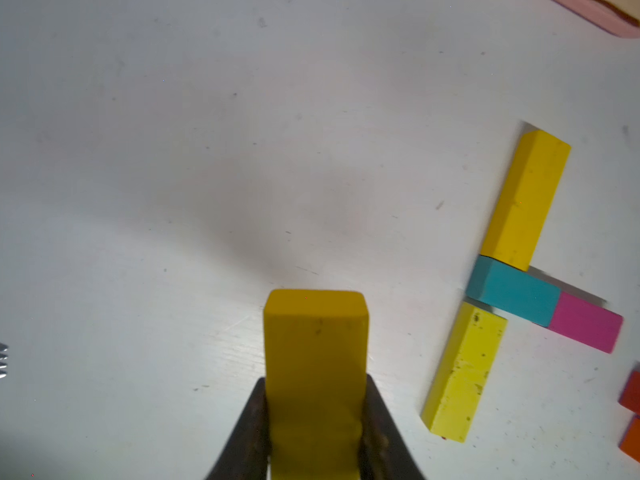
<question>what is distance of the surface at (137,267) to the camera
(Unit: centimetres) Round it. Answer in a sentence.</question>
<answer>The distance from the camera to the surface at (137,267) is 17 centimeters.</answer>
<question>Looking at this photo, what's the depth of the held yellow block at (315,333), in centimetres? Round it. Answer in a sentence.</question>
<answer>The range from the camera to the held yellow block at (315,333) is 8 centimeters.</answer>
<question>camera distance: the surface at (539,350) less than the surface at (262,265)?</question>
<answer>No</answer>
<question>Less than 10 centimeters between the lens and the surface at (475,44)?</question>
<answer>No</answer>
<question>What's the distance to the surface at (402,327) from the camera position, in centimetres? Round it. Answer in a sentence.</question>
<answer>From the lens, the surface at (402,327) is about 20 centimeters away.</answer>
